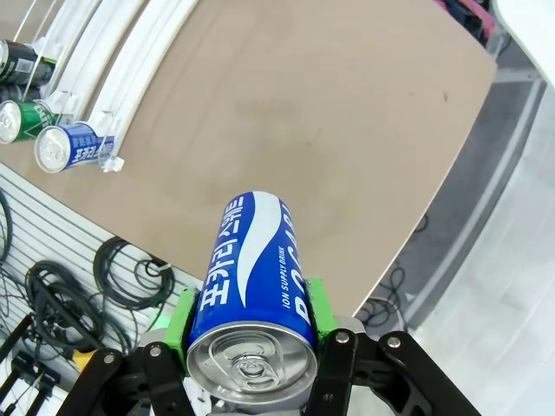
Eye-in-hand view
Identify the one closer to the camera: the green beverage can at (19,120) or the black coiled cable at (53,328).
The green beverage can.
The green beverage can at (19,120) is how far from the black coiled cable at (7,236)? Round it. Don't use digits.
Forty-nine centimetres.
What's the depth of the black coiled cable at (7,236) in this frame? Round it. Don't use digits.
Fifty-six centimetres.
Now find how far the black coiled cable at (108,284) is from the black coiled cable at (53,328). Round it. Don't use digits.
Twenty-three centimetres.
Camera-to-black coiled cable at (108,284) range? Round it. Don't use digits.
Sixty-two centimetres.
